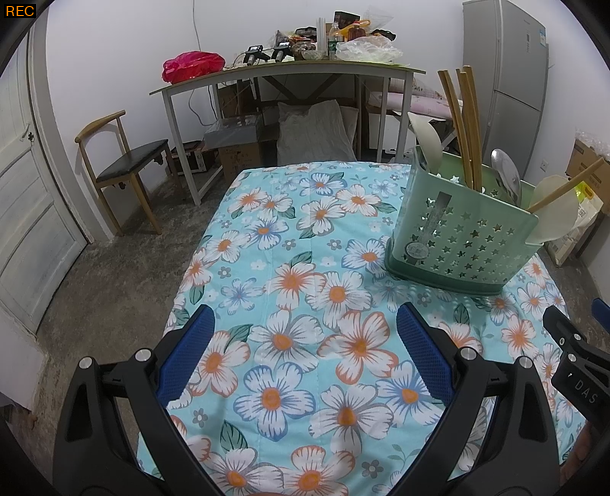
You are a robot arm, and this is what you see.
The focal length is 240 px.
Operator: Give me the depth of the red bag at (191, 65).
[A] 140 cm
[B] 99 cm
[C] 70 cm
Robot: [C]
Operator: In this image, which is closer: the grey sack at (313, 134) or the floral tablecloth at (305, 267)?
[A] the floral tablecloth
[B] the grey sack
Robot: [A]
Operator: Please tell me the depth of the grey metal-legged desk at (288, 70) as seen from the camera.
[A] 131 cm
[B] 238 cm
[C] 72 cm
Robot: [C]
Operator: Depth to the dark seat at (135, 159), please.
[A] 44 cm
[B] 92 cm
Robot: [B]
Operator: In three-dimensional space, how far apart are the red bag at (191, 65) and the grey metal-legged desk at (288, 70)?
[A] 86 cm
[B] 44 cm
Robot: [B]
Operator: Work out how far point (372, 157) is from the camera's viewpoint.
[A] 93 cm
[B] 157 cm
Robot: [B]
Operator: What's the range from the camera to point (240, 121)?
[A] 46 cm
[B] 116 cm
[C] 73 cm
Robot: [B]
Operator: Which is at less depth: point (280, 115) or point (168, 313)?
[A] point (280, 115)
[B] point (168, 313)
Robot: [B]
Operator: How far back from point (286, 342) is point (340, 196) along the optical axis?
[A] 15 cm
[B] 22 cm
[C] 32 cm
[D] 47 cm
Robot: [A]
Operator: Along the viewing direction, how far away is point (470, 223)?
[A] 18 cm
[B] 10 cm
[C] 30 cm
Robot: [A]
